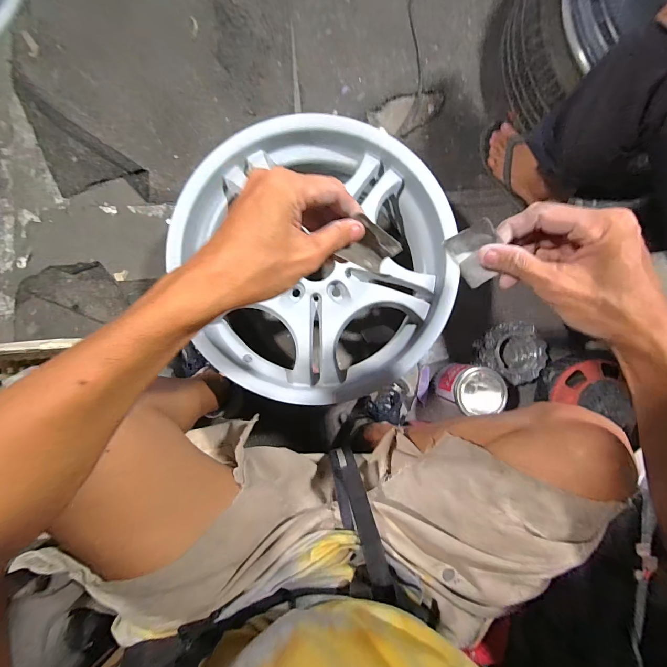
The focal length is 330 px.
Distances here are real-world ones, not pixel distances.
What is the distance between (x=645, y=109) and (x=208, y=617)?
76.1 cm

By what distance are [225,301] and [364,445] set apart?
51.3 cm

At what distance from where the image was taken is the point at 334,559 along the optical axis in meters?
0.38

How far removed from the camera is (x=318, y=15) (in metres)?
0.75

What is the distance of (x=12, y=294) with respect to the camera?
2.353ft

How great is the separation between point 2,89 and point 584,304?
3.695 ft

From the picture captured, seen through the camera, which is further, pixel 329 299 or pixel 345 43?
pixel 345 43

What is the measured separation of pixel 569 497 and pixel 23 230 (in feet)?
3.45

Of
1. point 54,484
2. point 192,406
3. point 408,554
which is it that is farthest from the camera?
point 192,406

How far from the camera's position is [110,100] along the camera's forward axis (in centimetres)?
72.7

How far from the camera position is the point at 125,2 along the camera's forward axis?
0.74 metres

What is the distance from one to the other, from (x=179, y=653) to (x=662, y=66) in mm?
797

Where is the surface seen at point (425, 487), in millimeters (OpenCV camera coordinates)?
(118, 198, 429)

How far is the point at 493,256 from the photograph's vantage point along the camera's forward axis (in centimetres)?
27.5

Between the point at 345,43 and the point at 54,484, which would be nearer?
the point at 54,484

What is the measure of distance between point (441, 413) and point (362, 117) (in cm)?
70.0

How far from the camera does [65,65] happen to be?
725 mm

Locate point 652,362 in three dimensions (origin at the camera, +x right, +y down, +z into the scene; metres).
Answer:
(0.230, 0.021, 0.241)

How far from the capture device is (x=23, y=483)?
187 mm

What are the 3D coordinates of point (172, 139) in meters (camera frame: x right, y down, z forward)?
(-0.352, -0.425, 0.731)

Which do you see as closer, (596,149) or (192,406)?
(192,406)

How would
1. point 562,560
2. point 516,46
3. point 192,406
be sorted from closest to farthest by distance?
1. point 562,560
2. point 192,406
3. point 516,46

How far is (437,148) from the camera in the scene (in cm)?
77.3
